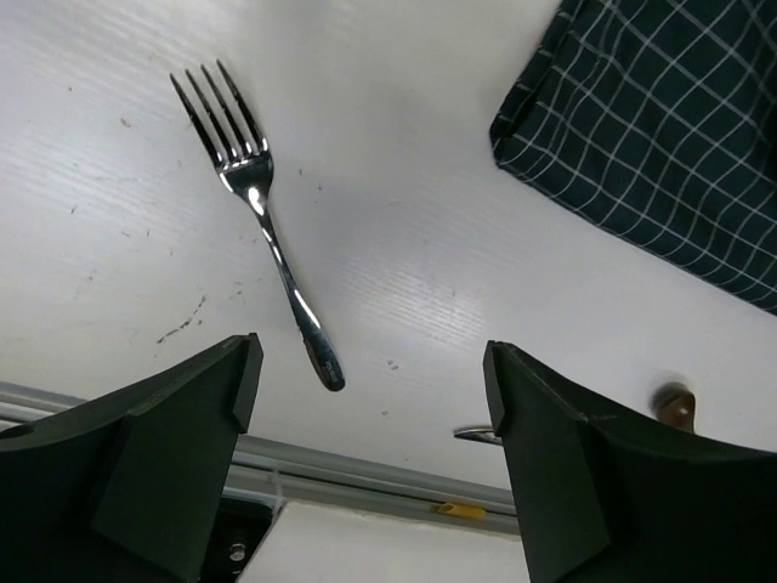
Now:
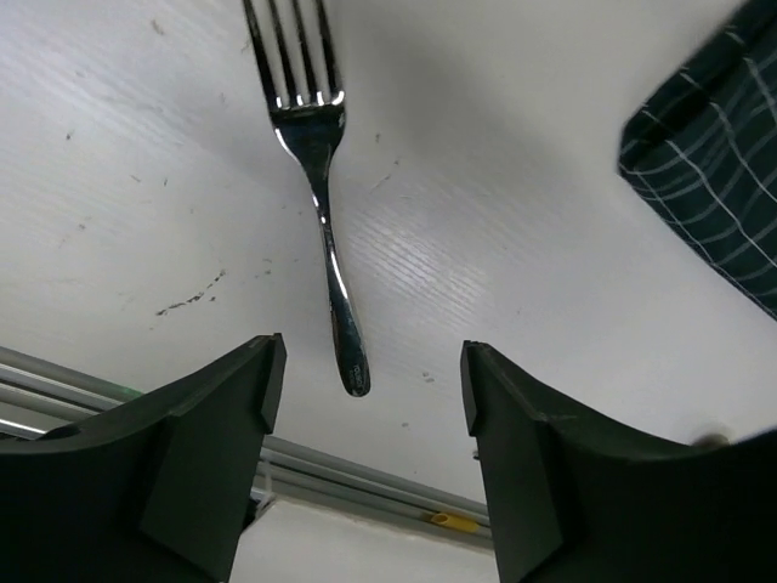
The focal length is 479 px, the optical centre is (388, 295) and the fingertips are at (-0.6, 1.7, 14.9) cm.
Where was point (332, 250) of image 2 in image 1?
[284, 266]
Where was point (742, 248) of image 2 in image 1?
[614, 207]
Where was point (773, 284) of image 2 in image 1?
[653, 233]
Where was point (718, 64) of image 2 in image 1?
[542, 73]
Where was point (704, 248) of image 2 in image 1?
[584, 213]
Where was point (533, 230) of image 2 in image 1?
[445, 223]
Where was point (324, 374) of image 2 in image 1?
[303, 374]
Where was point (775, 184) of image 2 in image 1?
[620, 152]
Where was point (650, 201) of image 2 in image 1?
[527, 183]
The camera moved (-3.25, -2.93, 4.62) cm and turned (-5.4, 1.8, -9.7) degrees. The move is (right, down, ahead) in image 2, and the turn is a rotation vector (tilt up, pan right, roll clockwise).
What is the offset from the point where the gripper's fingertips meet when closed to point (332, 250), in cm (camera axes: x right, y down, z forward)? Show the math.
In image 1: (284, 266)
Lens distortion: small
Corrected for the turn = (284, 266) rotated by (5.4, -1.8, 9.7) degrees = (277, 201)
Shift in x = 277 − 332 = -55 px
Pixels from centre = 277 − 388 = -111 px
Depth = (focal length × move right − pixels from centre × move ahead) ÷ shift = (479 × (-3.25) − (-111) × 4.62) ÷ (-55) = (-1556.75 − (-512.82)) ÷ (-55) = -1043.93 ÷ (-55) = 19.0 cm
Right of the camera = (x − centre x) × depth ÷ focal length = (332 − 388) × 19.0 ÷ 479 = -2.2 cm
Down from the camera = (y − centre y) × depth ÷ focal length = (250 − 295) × 19.0 ÷ 479 = -1.8 cm
From the fingertips = (right, down, depth) − fingertips = (-2.2, -1.8, 19.0) − (-0.6, 1.7, 14.9) = (-1.6, -3.5, 4.1) cm
Between the fingers? no
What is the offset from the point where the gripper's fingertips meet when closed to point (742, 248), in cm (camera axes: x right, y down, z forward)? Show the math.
In image 1: (614, 207)
Lens distortion: small
Corrected for the turn = (614, 207) rotated by (5.4, -1.8, 9.7) degrees = (615, 200)
Shift in x = 615 − 742 = -127 px
Pixels from centre = 615 − 388 = 227 px
Depth = (focal length × move right − pixels from centre × move ahead) ÷ shift = (479 × (-3.25) − 227 × 4.62) ÷ (-127) = (-1556.75 − 1048.74) ÷ (-127) = -2605.49 ÷ (-127) = 20.5 cm
Right of the camera ≈ 15.4 cm
Down from the camera ≈ -2.1 cm
From the fingertips = (right, down, depth) − fingertips = (15.4, -2.1, 20.5) − (-0.6, 1.7, 14.9) = (16.0, -3.8, 5.6) cm
Between the fingers? no
